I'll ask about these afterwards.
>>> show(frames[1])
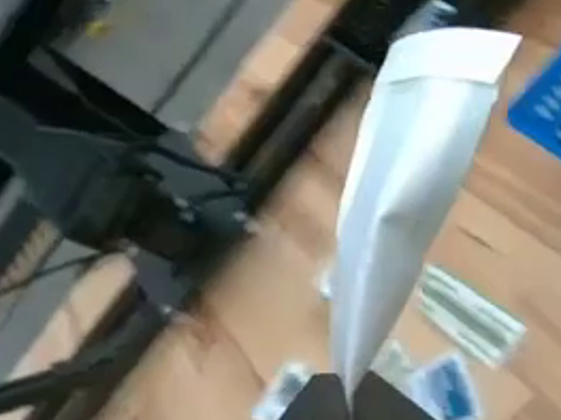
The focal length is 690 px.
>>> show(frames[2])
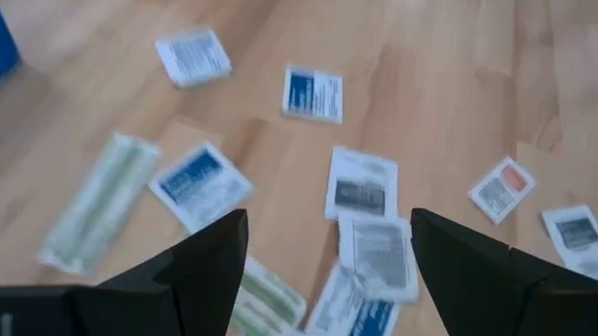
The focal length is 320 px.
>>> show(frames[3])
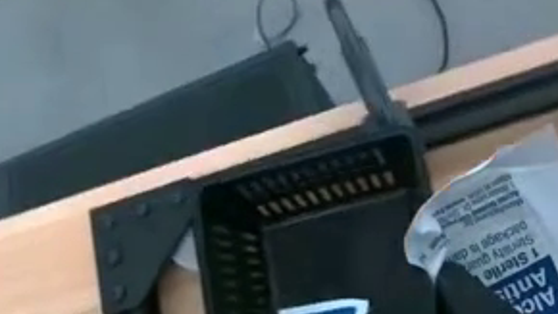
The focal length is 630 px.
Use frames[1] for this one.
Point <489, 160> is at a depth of 47.6 centimeters.
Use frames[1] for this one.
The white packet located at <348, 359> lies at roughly 10.0 centimeters from the camera.
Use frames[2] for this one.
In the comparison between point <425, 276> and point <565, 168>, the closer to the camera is point <425, 276>.
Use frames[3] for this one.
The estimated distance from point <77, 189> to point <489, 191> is 71.3 centimeters.
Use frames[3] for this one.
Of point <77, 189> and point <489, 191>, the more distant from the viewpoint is point <77, 189>.
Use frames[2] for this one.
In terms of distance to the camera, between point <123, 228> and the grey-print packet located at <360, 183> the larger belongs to the grey-print packet located at <360, 183>.
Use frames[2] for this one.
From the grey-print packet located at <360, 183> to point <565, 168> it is 19.5 centimeters.
